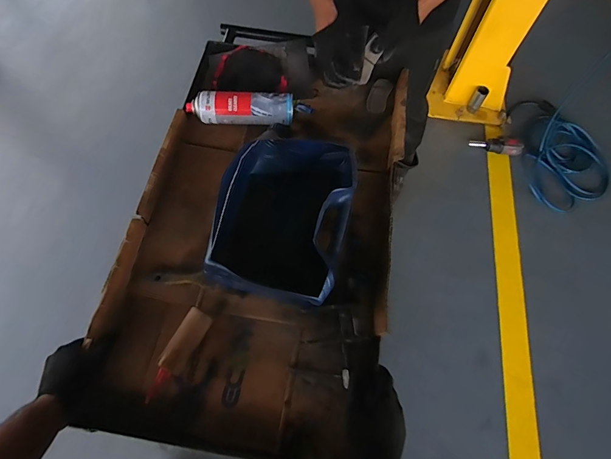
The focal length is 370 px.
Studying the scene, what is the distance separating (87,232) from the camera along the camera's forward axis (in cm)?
184.6

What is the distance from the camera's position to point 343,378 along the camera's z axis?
59.7cm

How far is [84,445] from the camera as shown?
1.295m

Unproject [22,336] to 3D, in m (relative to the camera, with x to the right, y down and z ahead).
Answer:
(-1.325, 0.500, 1.730)

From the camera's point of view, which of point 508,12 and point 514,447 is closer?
point 514,447

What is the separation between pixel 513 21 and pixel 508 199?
2.420ft

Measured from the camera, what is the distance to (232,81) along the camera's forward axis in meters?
0.850

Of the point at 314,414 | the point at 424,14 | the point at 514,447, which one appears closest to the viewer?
the point at 314,414

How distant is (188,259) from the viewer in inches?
27.18

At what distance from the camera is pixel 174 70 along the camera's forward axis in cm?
205.9

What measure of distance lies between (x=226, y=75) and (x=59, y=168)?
1391mm

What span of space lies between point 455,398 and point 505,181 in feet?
3.215

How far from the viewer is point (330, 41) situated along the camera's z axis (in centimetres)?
76.3

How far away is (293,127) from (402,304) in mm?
1202

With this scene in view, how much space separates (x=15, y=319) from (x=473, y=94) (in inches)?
96.48

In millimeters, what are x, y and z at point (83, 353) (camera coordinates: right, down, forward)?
(-347, 193, 576)

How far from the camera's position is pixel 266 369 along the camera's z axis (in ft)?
2.036

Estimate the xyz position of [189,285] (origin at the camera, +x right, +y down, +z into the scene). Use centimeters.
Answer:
(-21.0, 10.2, 66.6)

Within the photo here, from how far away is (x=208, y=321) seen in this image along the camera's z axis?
0.618m

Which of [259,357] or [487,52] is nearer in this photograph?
[259,357]

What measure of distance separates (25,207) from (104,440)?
3.649 feet

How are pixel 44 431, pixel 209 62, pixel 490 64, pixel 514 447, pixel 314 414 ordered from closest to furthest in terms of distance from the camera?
1. pixel 44 431
2. pixel 314 414
3. pixel 209 62
4. pixel 514 447
5. pixel 490 64

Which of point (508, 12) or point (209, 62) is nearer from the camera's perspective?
point (209, 62)
